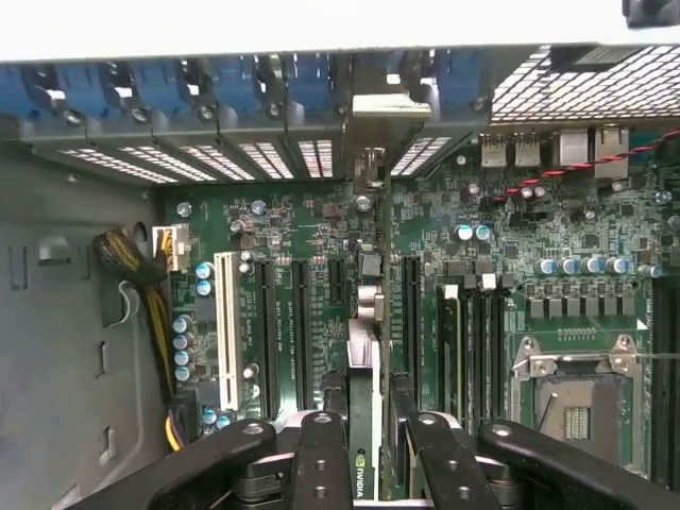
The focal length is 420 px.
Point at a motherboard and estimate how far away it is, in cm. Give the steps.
Location: (517, 303)
Edge pixels: (175, 336), (653, 302)
Span in pixels = √((653 - 175)² + (336 - 302)²) = 479 px
True span ≈ 27.5 cm
Depth = focal length · true span / span in pixels = 420 · 27.5 / 479 = 24.1 cm
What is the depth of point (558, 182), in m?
0.236
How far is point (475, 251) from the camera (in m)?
0.238
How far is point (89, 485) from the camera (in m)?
0.171
